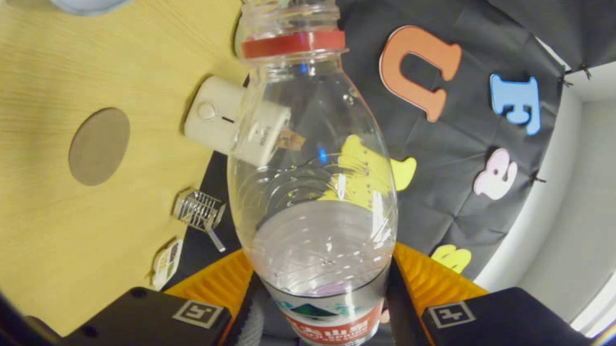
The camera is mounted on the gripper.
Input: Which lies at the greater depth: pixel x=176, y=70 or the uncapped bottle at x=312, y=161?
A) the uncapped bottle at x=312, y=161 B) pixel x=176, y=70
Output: B) pixel x=176, y=70
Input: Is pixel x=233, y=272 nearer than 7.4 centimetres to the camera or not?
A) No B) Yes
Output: A) No
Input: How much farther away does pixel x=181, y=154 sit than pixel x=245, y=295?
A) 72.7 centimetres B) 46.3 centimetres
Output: B) 46.3 centimetres
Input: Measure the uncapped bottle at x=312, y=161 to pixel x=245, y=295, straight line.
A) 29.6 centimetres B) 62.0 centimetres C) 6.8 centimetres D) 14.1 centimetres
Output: C) 6.8 centimetres
